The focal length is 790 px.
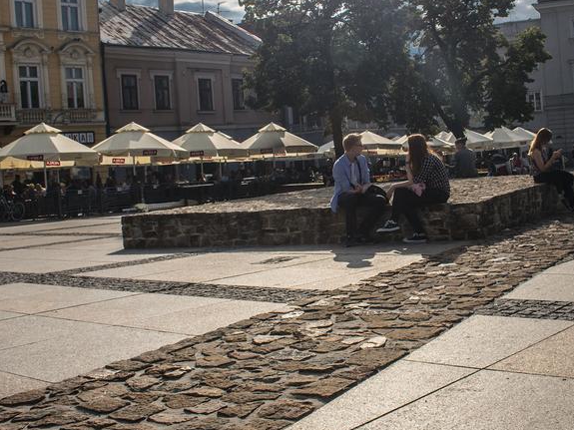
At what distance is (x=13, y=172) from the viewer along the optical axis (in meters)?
37.6

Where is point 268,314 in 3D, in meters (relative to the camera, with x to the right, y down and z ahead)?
(-0.15, 0.81, 6.56)

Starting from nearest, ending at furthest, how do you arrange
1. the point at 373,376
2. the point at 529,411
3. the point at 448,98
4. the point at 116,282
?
the point at 529,411, the point at 373,376, the point at 116,282, the point at 448,98

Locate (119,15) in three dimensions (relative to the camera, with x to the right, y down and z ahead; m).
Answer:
(-10.40, -12.43, 49.61)

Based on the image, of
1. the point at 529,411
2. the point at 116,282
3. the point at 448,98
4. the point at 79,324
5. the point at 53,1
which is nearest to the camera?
the point at 529,411

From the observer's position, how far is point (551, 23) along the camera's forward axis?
56.1 metres

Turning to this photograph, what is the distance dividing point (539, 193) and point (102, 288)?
782 cm

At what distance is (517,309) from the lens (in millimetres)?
5996

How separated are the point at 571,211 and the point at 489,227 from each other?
3961 mm

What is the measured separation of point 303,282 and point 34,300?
271 cm

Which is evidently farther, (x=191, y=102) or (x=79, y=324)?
(x=191, y=102)

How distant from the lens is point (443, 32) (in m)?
36.0

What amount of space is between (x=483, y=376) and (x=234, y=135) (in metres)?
46.6

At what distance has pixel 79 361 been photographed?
550 centimetres

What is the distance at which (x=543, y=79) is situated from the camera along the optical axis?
56.8 meters

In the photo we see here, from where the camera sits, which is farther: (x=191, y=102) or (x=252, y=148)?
(x=191, y=102)

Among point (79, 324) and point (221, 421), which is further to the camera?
point (79, 324)

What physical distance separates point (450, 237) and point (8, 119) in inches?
1272

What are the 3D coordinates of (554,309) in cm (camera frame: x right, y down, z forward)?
(201, 72, 587)

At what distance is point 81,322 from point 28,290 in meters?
2.44

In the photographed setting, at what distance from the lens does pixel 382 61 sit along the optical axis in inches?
1018

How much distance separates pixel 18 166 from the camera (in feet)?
91.0

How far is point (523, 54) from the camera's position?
118ft
